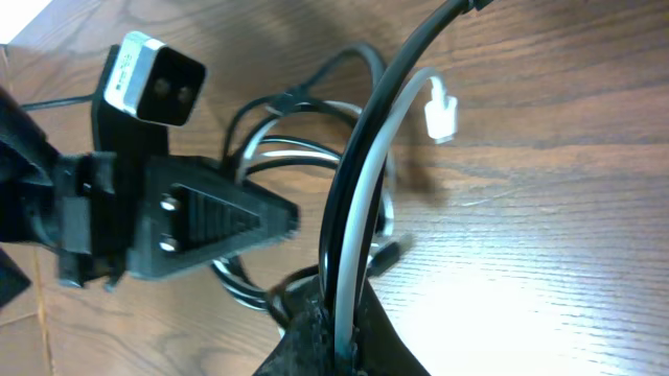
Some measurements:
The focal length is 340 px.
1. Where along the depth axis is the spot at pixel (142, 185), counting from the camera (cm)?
17.3 centimeters
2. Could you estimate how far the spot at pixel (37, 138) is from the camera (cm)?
19.4 centimeters
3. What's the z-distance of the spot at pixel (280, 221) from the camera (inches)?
6.7 inches
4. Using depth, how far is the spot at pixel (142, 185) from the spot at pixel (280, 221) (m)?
0.074 meters
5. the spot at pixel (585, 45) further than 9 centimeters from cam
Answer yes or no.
Yes
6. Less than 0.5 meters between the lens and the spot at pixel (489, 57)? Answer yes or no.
Yes
